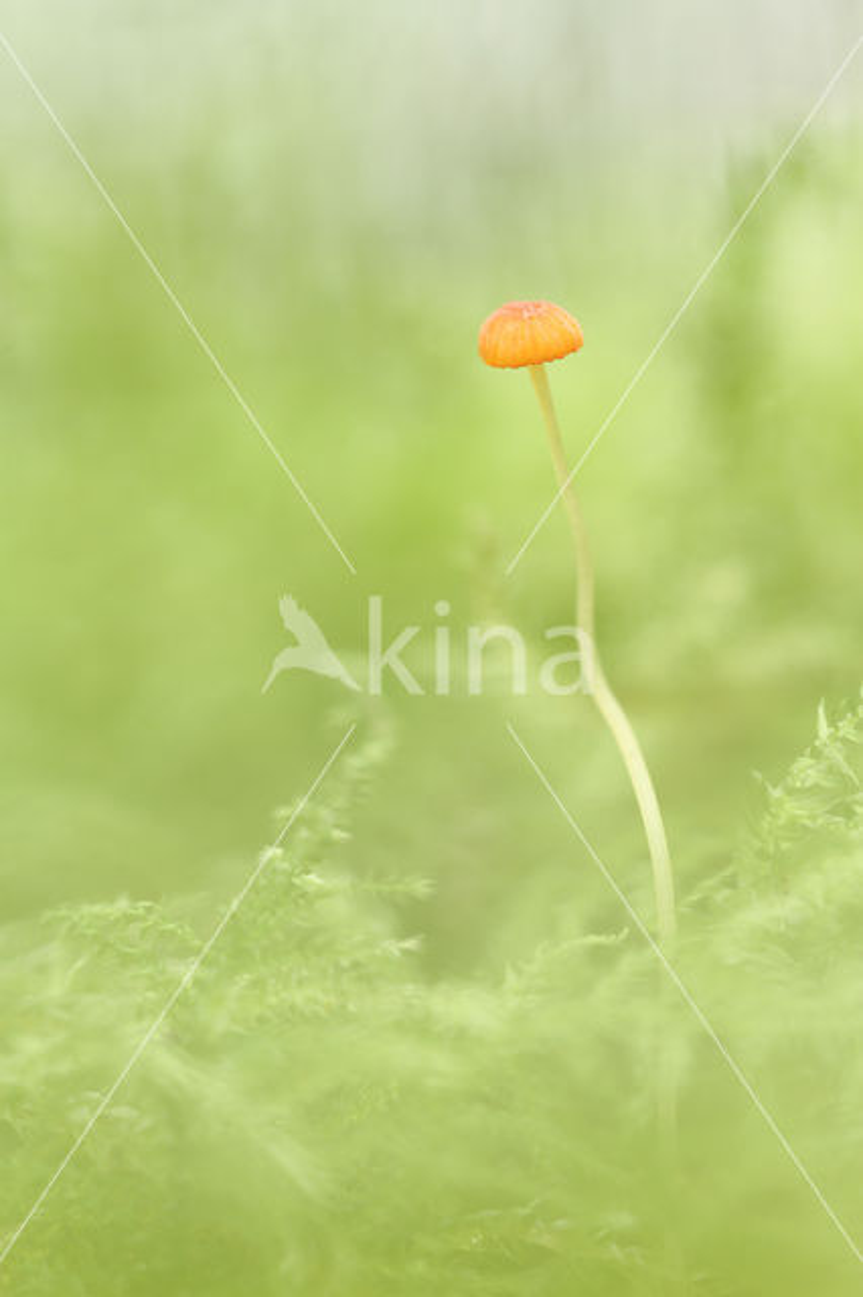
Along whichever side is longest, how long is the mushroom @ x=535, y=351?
4.6 centimeters
